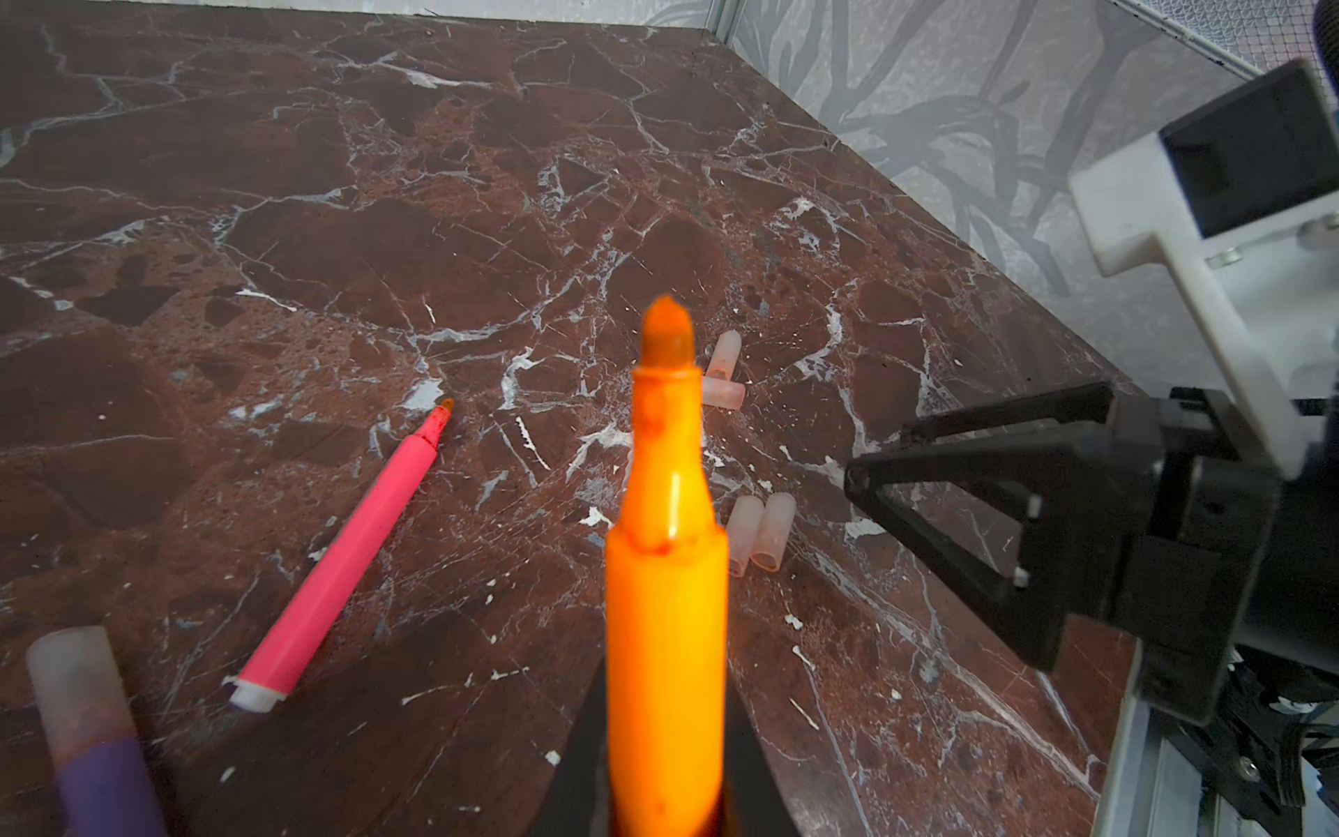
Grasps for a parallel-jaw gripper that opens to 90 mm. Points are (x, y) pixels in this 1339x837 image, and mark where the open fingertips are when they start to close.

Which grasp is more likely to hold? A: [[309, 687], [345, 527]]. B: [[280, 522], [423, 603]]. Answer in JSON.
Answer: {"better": "B", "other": "too_narrow"}

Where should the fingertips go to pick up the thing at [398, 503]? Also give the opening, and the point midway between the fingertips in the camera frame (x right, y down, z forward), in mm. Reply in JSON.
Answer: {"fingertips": [[328, 514], [418, 546]], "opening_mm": 36, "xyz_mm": [-118, 43, 188]}

